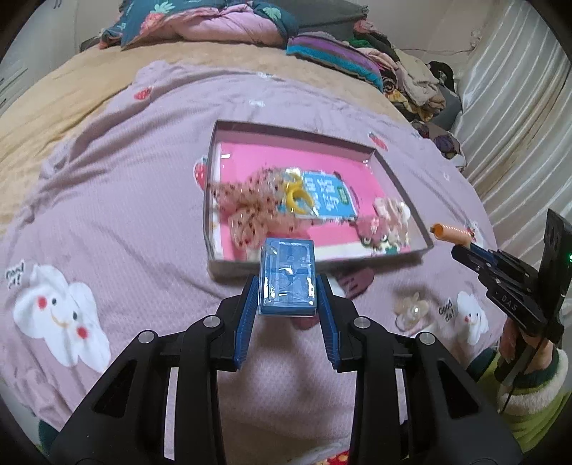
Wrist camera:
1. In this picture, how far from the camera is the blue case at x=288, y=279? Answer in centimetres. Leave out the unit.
11.1
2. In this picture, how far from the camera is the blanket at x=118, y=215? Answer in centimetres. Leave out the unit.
19.4
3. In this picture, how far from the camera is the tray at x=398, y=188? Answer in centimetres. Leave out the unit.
34.4
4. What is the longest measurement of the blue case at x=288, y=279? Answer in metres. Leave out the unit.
0.042
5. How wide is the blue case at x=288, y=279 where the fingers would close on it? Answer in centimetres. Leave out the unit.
2.9
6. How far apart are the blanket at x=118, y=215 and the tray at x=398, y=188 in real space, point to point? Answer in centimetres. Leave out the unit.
41.4
